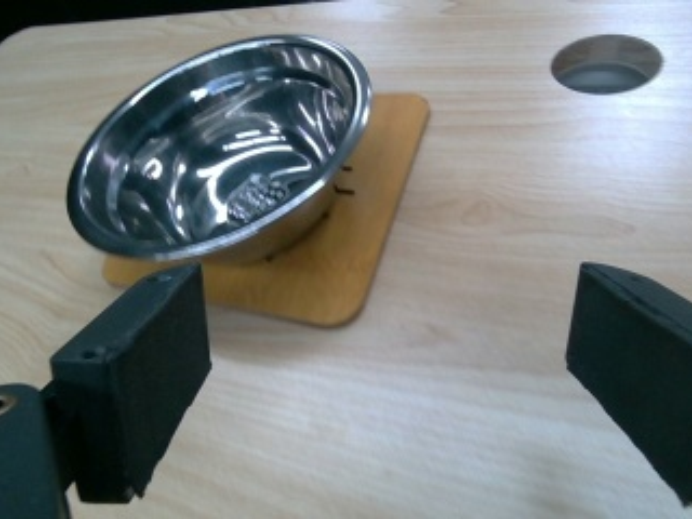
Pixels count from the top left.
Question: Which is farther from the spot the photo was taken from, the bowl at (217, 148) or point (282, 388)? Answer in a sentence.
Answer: In this photo, of the bowl at (217, 148) and point (282, 388), the more distant one is the bowl at (217, 148).

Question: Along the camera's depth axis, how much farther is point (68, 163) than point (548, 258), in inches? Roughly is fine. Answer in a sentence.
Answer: In this image, point (68, 163) is behind point (548, 258) by roughly 5 inches.

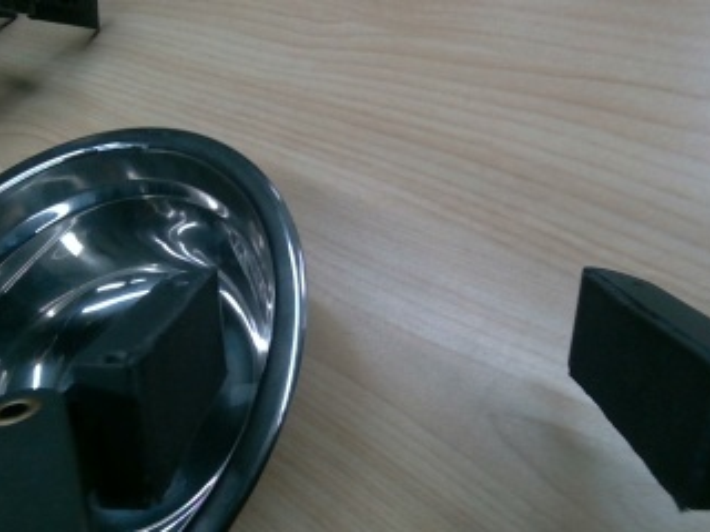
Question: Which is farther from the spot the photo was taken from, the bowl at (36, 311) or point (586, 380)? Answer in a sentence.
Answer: In this photo, of the bowl at (36, 311) and point (586, 380), the more distant one is the bowl at (36, 311).

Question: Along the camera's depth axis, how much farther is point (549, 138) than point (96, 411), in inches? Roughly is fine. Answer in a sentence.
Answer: In this image, point (549, 138) is behind point (96, 411) by roughly 4 inches.

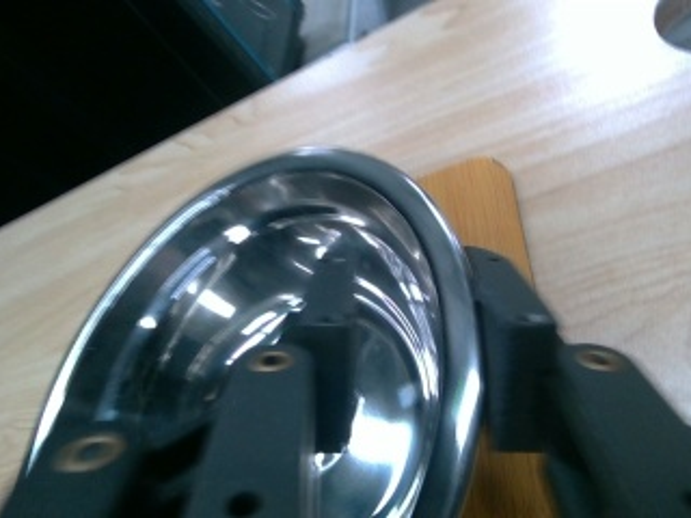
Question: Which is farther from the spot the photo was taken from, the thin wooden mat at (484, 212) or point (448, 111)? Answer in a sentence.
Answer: In this photo, of the thin wooden mat at (484, 212) and point (448, 111), the more distant one is point (448, 111).

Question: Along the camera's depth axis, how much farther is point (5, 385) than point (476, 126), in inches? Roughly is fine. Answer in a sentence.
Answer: In this image, point (5, 385) is behind point (476, 126) by roughly 4 inches.

